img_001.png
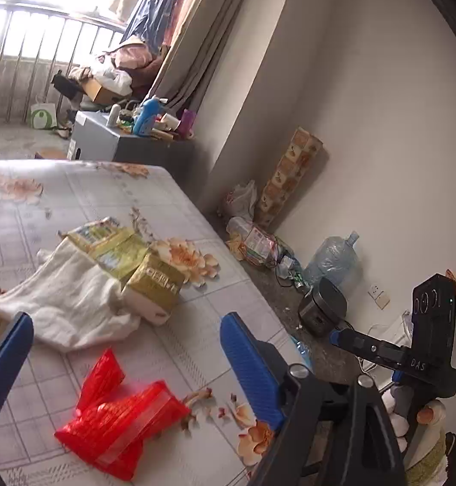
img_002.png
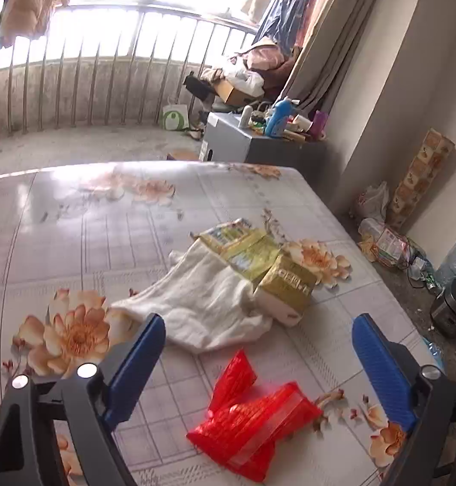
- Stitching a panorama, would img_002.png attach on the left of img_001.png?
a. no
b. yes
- b
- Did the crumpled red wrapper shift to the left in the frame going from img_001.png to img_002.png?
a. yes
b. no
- b
